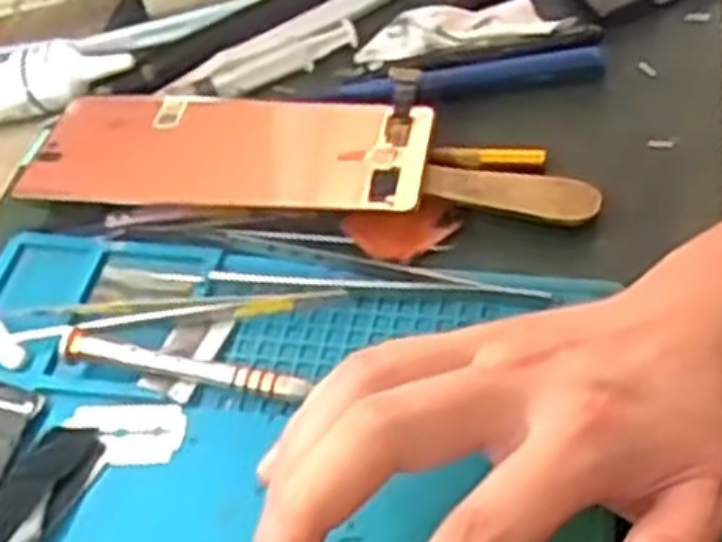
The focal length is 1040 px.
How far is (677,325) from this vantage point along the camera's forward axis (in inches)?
12.38

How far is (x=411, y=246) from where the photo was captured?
0.407m

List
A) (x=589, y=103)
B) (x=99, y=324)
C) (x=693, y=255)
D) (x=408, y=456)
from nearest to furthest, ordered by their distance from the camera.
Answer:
1. (x=408, y=456)
2. (x=693, y=255)
3. (x=99, y=324)
4. (x=589, y=103)

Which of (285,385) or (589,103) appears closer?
(285,385)

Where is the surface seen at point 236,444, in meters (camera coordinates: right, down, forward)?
(-0.042, 0.059, 0.366)

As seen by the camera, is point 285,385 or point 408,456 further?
point 285,385

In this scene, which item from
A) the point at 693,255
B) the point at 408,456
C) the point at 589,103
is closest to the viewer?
the point at 408,456

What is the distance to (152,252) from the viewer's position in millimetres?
426

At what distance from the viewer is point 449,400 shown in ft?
0.885

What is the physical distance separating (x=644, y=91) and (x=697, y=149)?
0.044 meters

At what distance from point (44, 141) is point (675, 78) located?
0.273 metres

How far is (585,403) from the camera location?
0.275m

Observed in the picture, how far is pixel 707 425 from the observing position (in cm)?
28.5

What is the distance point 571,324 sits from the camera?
320mm

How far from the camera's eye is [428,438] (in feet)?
0.880

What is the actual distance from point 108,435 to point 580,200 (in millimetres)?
195

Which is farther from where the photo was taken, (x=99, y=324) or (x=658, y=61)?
(x=658, y=61)

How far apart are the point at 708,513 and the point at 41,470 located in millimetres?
219

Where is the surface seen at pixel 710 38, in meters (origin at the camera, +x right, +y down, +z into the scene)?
(0.163, -0.109, 0.466)

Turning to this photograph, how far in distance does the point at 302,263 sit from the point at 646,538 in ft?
0.626

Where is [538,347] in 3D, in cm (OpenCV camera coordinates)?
(5.1, 2.2, 29.6)

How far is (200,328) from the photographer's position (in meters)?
0.397

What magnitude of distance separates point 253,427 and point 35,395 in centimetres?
8.1
